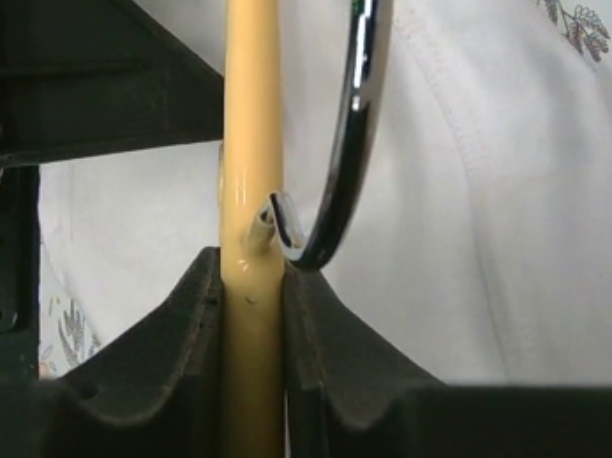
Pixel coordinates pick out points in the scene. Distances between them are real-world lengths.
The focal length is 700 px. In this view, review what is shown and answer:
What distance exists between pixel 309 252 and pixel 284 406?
0.092 ft

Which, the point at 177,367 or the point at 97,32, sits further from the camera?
the point at 97,32

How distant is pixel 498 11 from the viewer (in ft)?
0.727

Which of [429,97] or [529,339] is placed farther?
[429,97]

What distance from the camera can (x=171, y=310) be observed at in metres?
0.105

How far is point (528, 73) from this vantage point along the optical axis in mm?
217

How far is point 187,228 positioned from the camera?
30.5 cm

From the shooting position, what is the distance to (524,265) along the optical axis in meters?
0.200

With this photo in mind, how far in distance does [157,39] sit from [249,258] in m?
0.098

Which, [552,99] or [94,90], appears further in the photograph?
[552,99]

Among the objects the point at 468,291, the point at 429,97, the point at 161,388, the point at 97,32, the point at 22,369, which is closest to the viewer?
the point at 161,388

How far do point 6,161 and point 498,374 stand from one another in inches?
5.67

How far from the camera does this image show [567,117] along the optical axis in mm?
212

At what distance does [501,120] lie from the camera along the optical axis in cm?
21.9

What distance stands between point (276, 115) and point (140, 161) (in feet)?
0.672

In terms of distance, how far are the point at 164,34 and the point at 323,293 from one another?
11.0 centimetres

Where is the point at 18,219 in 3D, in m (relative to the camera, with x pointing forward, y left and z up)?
(0.371, 0.158, 0.005)

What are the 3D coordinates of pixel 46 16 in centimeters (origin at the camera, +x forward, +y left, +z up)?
(17.7, 6.9, 5.7)

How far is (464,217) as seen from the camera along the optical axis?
0.218 meters

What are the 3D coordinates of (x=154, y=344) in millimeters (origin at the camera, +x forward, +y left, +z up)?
(91, 20, -15)

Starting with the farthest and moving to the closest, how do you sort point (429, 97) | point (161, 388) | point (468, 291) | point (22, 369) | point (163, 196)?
point (22, 369) > point (163, 196) > point (429, 97) > point (468, 291) > point (161, 388)

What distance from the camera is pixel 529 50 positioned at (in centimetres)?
21.8

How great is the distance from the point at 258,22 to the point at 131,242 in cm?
19.8
